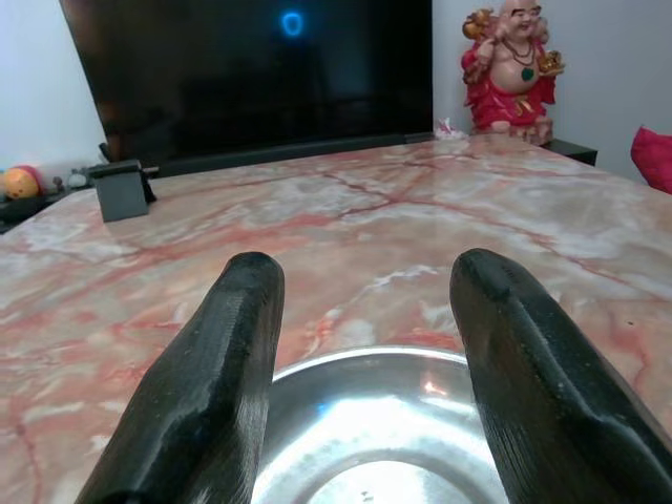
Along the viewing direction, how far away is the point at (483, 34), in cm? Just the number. 132.8
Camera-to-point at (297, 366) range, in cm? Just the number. 22.5
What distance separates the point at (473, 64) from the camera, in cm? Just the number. 130.6
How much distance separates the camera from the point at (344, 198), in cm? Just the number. 58.9
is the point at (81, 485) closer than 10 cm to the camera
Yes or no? No.
